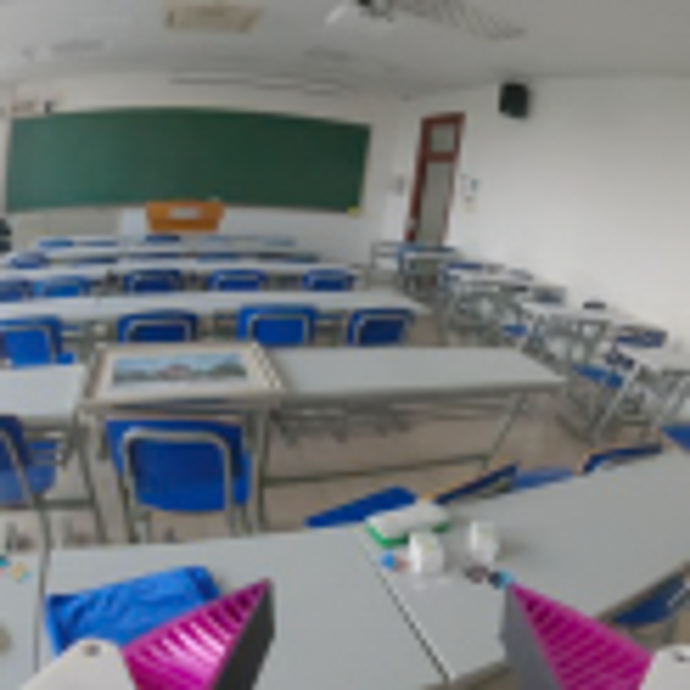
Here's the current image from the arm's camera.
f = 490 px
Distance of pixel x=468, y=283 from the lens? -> approximately 4.75 m
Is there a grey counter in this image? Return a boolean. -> true
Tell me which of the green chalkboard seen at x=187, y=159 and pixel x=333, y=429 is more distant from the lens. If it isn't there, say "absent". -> the green chalkboard seen at x=187, y=159
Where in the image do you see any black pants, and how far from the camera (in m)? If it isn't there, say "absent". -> absent
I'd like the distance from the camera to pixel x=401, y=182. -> approximately 7.95 m
